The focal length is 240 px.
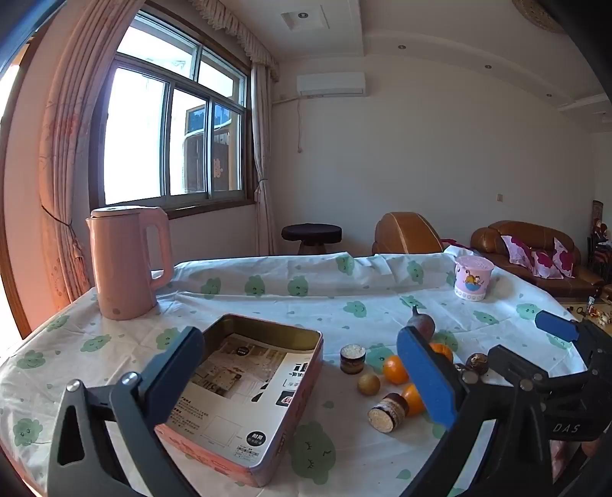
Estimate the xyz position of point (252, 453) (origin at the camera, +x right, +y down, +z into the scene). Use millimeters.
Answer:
(-43, 177, 158)

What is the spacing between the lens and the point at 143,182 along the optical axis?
1166 millimetres

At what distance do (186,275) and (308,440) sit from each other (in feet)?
1.43

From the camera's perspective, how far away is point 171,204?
4.580 ft

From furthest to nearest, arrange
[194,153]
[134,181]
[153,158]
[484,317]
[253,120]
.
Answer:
[253,120] → [194,153] → [153,158] → [134,181] → [484,317]

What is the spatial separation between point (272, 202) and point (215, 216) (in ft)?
3.33

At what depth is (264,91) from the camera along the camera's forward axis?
204.6cm

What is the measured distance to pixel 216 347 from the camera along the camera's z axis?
31.0 cm

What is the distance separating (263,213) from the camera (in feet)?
7.99

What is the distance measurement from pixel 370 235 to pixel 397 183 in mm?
669

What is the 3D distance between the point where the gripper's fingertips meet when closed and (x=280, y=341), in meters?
0.20

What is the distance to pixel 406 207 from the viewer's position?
2.36m

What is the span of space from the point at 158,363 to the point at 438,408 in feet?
0.35

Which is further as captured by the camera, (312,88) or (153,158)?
(312,88)

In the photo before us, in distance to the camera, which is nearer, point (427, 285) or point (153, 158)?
point (427, 285)

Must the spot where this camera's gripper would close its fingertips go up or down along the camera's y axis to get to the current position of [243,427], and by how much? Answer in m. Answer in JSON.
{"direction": "down", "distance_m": 0.133}

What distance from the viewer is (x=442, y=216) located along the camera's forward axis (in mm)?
2272

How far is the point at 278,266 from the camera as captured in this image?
523 mm

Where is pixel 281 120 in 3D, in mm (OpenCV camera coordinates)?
(-214, -1690, 2423)

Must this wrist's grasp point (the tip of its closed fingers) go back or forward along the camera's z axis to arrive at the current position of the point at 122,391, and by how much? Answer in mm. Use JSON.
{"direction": "back", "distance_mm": 78}

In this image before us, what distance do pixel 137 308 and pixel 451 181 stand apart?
2880mm

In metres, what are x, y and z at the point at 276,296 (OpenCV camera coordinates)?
(-0.047, 0.071, 0.472)

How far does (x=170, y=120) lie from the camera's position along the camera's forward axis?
1.21m

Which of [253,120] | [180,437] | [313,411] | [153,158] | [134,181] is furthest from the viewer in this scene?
[253,120]

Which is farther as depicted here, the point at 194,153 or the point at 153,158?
the point at 194,153

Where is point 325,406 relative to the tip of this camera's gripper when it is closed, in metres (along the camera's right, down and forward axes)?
(0.029, 0.123, 0.089)

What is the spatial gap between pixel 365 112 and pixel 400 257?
2.38 metres
